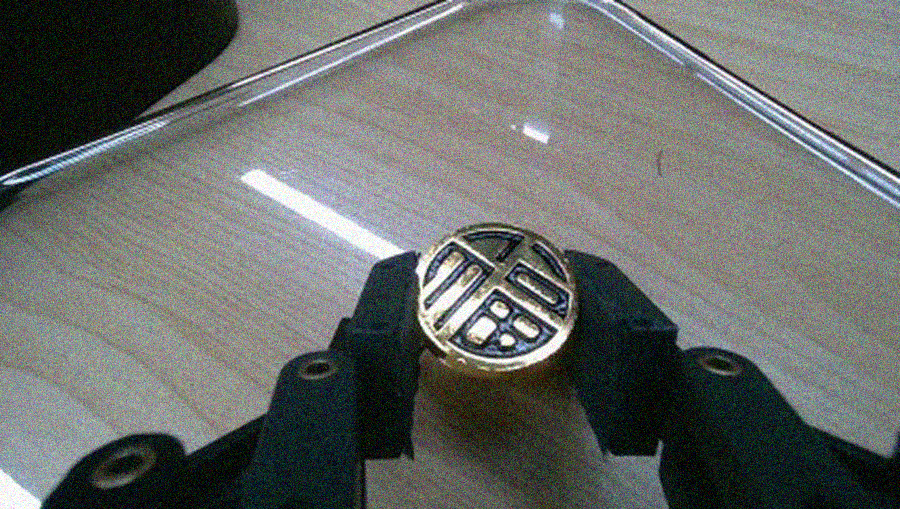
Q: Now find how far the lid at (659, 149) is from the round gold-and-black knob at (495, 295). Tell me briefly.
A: Straight line: 4 inches.
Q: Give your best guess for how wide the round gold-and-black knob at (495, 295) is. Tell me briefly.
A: 1 inch wide.
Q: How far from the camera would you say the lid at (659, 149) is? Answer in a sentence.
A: I'd estimate 6 inches.
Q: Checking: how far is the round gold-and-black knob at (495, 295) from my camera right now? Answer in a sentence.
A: Its depth is about 3 inches.
